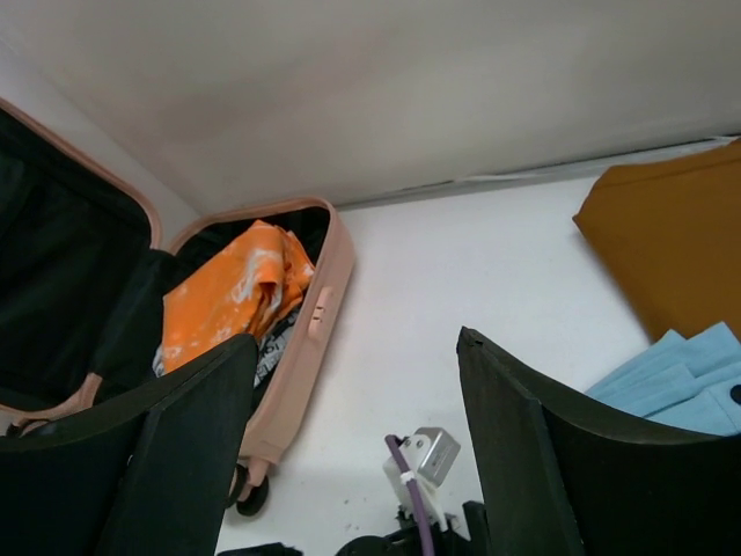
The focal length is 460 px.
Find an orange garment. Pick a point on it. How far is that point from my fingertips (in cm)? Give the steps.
Where the fingertips would meet: at (356, 340), depth: about 14.9 cm
Orange garment: at (232, 290), depth: about 68.3 cm
Ahead = object depth - fingertip depth = 68.3 - 14.9 = 53.4 cm
Right of the fingertips: about -20.4 cm
Down from the fingertips: about -0.6 cm
Straight-line distance = sqrt(ahead^2 + right^2 + down^2) = sqrt(53.4^2 + (-20.4)^2 + (-0.6)^2) = 57.2 cm
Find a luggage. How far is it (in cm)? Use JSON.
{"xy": [330, 278], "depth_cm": 65.1}
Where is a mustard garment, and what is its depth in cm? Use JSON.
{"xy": [672, 243], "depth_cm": 49.4}
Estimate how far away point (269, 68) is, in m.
0.693
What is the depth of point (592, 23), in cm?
54.4
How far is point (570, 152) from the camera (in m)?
0.706
